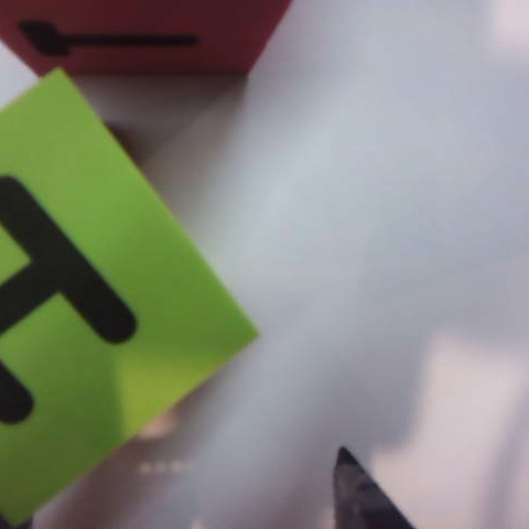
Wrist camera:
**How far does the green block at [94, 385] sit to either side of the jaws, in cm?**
1.2 cm to the left.

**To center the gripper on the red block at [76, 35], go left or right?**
Left.

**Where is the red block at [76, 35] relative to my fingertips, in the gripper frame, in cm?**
1.9 cm to the left, 7.2 cm up, 3.2 cm forward.

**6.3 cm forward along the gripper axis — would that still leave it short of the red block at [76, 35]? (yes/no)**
No.

